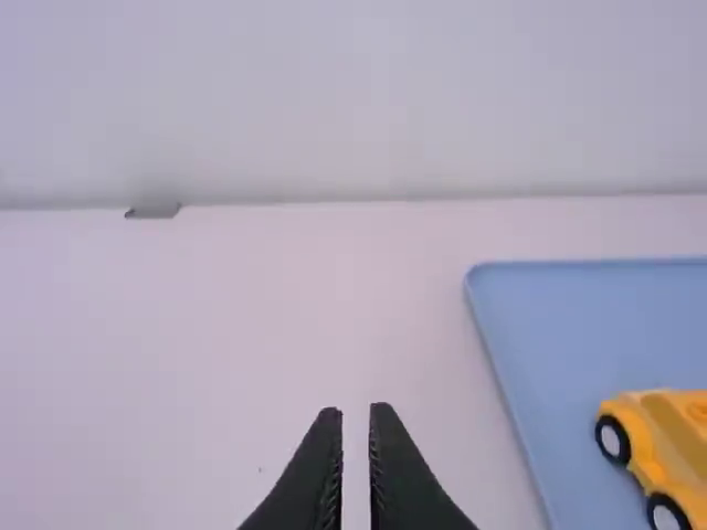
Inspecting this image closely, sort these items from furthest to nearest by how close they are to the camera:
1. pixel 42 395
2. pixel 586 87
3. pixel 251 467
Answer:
pixel 586 87, pixel 42 395, pixel 251 467

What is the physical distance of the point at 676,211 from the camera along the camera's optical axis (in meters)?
0.526

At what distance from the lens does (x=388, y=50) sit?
47.7 cm

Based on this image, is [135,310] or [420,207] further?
[420,207]

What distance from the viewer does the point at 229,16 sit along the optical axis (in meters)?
0.455

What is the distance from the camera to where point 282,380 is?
324 millimetres

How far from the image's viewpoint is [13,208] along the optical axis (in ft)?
1.888

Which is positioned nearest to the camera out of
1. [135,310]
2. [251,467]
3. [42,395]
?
[251,467]

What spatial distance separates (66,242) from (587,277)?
0.556 meters

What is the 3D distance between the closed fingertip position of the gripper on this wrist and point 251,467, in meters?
0.206

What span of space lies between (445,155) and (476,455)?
38.2 cm

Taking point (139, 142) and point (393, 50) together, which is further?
point (139, 142)

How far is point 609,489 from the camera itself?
9.94 inches

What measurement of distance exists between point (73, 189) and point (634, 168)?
73.6cm

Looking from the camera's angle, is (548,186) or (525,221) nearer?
(525,221)

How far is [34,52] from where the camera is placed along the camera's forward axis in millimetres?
472

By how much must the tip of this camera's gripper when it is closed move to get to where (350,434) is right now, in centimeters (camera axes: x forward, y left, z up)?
(19.2, 0.3, -7.4)

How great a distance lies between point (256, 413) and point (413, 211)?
32.1cm

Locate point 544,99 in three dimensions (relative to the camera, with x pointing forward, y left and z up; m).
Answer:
(0.511, -0.224, 0.202)

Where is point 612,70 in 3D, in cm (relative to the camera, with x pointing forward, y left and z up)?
(49.2, -29.6, 23.0)

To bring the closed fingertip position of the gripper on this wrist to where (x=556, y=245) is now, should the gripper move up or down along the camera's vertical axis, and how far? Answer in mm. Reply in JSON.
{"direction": "up", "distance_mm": 61}

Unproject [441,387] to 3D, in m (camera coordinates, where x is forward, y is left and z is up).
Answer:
(0.317, -0.063, -0.086)

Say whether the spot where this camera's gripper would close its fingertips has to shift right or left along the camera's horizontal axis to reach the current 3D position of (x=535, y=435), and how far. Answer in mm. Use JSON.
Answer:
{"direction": "right", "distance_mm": 118}

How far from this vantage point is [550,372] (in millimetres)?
324

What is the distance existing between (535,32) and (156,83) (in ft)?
1.404

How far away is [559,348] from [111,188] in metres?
0.557

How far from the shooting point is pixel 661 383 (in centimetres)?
31.4
